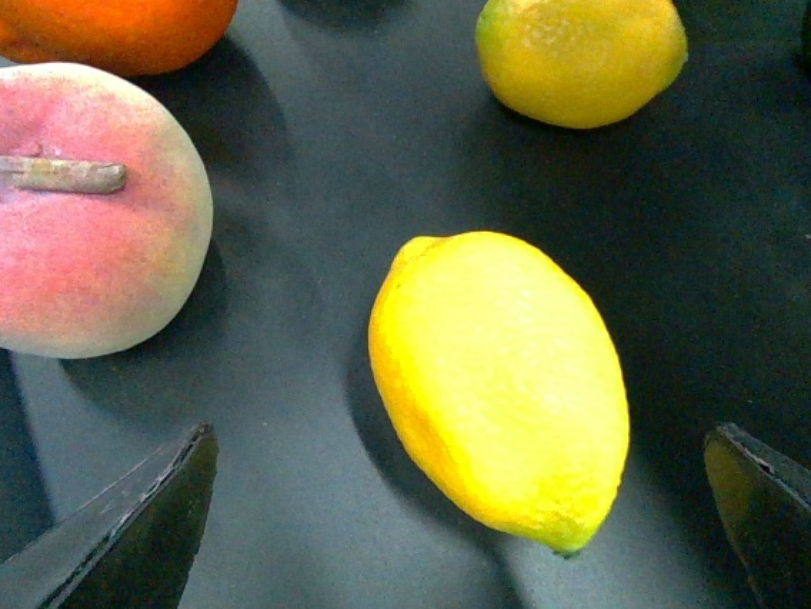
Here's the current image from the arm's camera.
Operator: To approach the orange at (116, 19) from the side facing the lemon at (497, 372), do I come in from the right or left, in the camera view?
Robot: right
Operator: Taking horizontal pixel position as a number rising toward the right, does the lemon score higher than the orange at (116, 19)?
Robot: yes
